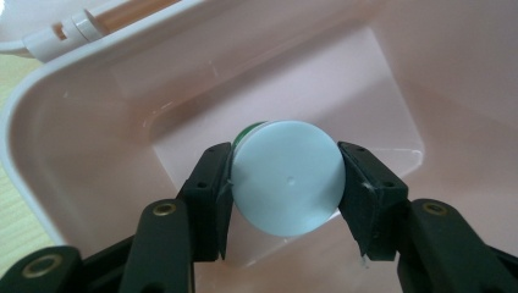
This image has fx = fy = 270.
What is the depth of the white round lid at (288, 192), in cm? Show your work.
Real span ≈ 4.0 cm
Edges: (288, 121), (288, 236)
Span in the image = 236 − 121 = 115 px
Distance = focal length × real span / span in the image = 270 × 4.0 / 115 = 9.4 cm
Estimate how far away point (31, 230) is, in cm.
20.0
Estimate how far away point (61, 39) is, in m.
0.077
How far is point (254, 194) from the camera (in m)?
0.091
